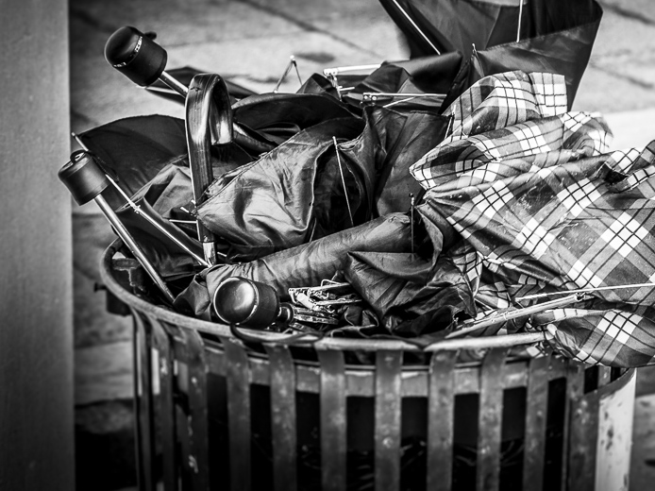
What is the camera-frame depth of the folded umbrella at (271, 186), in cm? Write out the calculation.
Opposite edges: (199, 218), (363, 122)
Physical size across the line of sight ≈ 21.2 cm
Size in the image = √((363 − 199)² + (218 − 122)²) = 190 px
Focal length ≈ 3380 px
Depth = focal length × physical size ÷ size in the image = 3380 × 21.2 ÷ 190 = 377.1 cm
